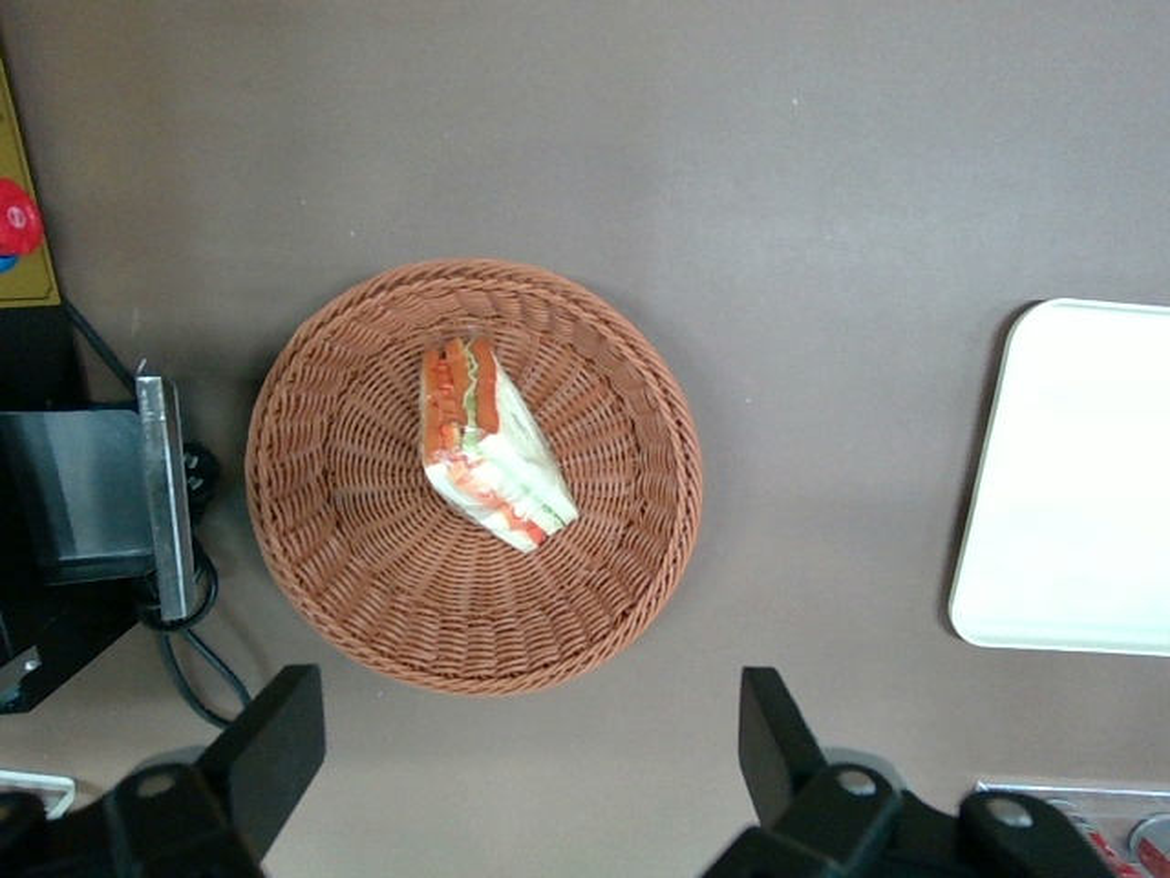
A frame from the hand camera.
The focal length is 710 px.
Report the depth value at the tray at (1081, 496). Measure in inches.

20.9 inches.

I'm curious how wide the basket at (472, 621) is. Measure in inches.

11.5 inches wide.

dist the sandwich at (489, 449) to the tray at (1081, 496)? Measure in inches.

Roughly 17.8 inches in a straight line.

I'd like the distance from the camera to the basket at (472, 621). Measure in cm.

That's 52.2 centimetres.

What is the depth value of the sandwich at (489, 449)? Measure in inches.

I'd estimate 14.7 inches.

